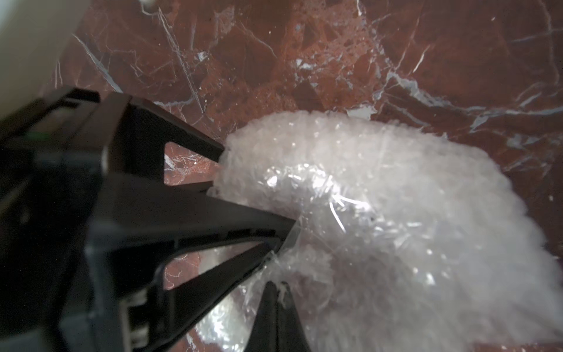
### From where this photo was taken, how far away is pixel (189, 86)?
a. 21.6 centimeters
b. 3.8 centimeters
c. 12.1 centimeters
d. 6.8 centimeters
a. 21.6 centimeters

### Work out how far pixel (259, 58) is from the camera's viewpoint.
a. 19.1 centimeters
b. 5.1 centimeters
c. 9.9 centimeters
a. 19.1 centimeters

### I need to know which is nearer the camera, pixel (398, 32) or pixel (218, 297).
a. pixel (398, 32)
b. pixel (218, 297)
b. pixel (218, 297)

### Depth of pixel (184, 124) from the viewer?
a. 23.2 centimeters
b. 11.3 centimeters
b. 11.3 centimeters

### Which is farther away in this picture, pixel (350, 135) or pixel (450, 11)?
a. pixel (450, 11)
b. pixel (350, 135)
a. pixel (450, 11)

